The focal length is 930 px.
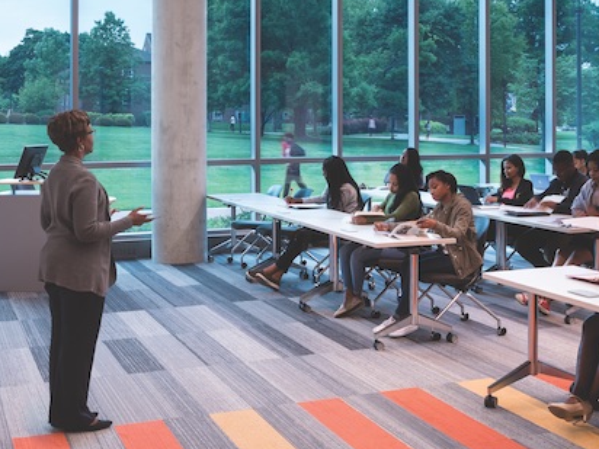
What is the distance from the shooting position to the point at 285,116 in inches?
467

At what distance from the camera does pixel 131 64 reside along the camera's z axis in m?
11.2

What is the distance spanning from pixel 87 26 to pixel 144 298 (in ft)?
12.6

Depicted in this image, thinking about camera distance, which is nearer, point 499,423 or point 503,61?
point 499,423

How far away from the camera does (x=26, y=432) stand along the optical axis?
5120 mm

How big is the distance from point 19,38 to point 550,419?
8001 mm

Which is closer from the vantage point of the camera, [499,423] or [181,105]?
[499,423]

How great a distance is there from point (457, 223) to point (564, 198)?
7.89ft

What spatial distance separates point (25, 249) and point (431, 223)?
4281 mm

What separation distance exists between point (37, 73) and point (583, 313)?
264 inches

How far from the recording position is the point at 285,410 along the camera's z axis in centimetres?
539

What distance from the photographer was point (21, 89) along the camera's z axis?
1092cm

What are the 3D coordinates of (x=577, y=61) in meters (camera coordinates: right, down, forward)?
(4.05, -2.37, 13.29)

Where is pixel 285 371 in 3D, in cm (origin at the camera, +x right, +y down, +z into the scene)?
(-9, 97, 623)

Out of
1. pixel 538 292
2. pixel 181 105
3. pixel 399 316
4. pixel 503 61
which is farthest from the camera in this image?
pixel 503 61

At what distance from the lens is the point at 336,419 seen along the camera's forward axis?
519 cm

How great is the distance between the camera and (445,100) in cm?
1257

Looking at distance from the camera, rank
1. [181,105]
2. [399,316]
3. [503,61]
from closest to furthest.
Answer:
1. [399,316]
2. [181,105]
3. [503,61]

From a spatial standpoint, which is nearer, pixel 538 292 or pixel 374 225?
pixel 538 292

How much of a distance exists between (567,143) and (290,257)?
605 centimetres

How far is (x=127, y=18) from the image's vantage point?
36.7 feet

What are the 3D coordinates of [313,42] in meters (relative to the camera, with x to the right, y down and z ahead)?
(0.18, -2.31, 11.85)

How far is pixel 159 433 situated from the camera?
505cm
